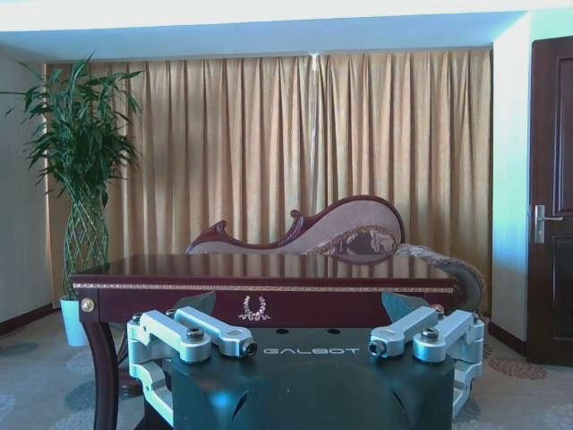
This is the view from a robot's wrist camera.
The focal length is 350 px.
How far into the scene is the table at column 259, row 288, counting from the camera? 106.5 cm
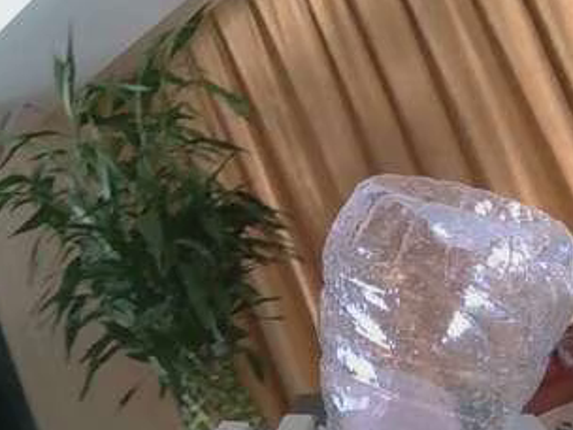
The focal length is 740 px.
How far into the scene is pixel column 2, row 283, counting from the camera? 272.2 cm
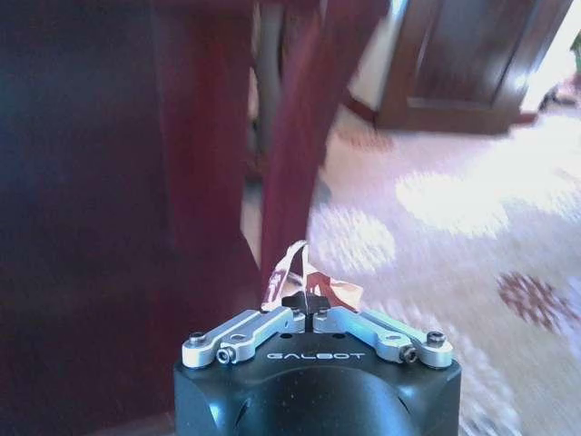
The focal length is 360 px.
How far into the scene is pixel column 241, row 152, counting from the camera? 81.1 cm
